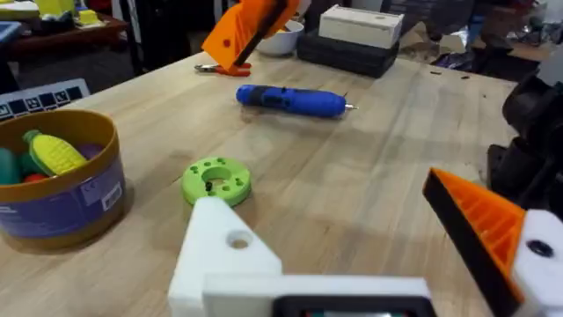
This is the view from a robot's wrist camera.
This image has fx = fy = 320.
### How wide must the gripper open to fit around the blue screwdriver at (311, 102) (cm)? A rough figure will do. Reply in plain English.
Side to side, the width of the blue screwdriver at (311, 102) is about 4 centimeters.

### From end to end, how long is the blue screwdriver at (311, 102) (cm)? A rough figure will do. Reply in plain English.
Along its longest axis, the blue screwdriver at (311, 102) measures 24 centimeters.

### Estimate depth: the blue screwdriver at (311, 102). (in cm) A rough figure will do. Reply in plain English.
The blue screwdriver at (311, 102) has a depth from the camera of 58 centimeters.

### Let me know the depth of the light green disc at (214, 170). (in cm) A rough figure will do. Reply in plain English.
The range from the camera to the light green disc at (214, 170) is 43 centimeters.

